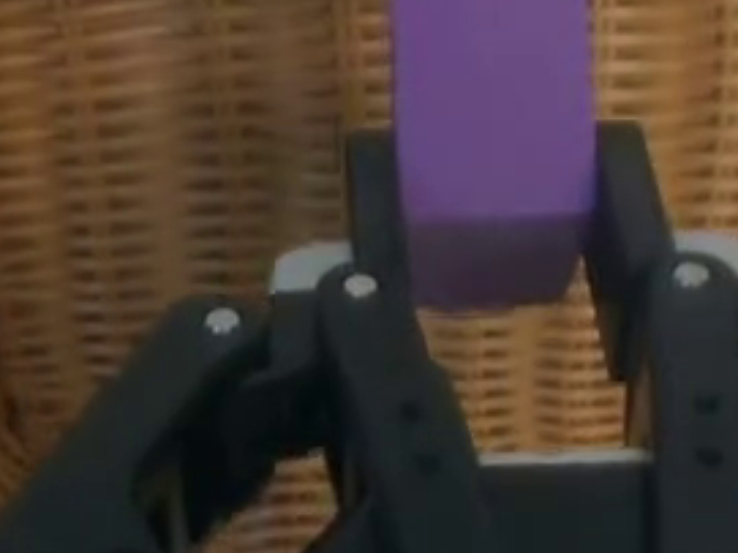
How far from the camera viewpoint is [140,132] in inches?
13.91

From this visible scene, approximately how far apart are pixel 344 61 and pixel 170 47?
0.04 m

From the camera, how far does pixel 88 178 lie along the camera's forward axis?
358mm

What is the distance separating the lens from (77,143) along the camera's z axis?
35.4cm

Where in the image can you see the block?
(488, 121)

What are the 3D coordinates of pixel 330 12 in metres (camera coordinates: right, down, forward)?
(-0.008, -0.053, 0.343)

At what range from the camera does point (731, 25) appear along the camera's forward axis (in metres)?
0.35

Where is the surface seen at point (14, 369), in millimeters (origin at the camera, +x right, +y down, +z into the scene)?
(-82, 21, 378)

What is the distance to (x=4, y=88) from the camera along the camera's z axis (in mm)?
348

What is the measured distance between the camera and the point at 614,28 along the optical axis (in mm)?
346

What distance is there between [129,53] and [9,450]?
101 millimetres

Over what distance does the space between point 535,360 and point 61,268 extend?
109 millimetres

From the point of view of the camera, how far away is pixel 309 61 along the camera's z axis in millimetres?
348

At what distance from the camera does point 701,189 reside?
361 mm

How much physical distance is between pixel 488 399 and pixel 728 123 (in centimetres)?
8.0
